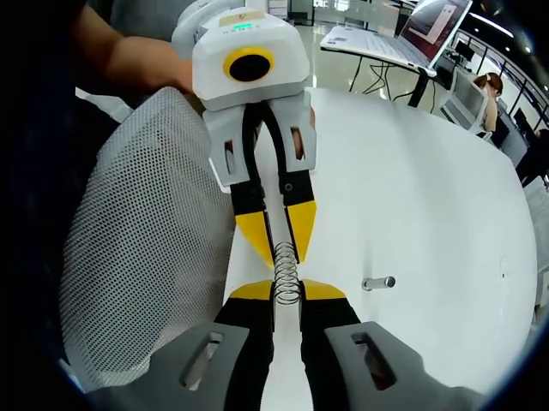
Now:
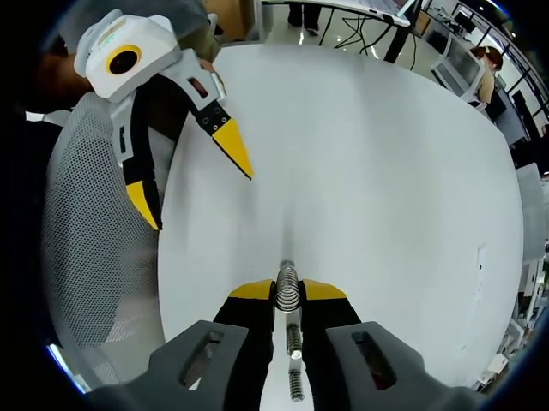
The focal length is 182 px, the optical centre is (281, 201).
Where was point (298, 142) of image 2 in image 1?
[364, 181]
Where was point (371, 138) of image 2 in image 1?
[414, 177]
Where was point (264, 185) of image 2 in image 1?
[343, 217]
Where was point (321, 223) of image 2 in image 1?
[389, 247]
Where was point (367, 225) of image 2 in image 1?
[420, 247]
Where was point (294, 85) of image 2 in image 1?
[350, 130]
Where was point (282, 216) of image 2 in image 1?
[360, 243]
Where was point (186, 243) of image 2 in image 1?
[267, 271]
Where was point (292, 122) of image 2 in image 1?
[356, 163]
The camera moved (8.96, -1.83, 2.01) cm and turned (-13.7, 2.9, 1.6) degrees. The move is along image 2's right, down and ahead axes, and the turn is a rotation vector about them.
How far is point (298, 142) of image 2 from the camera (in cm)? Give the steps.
In image 1: (364, 181)
Lens distortion: too large to triangulate
Estimated depth ≈ 22.6 cm
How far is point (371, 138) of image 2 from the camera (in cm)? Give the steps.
In image 1: (414, 177)
Lens distortion: too large to triangulate
Estimated depth ≈ 23.1 cm
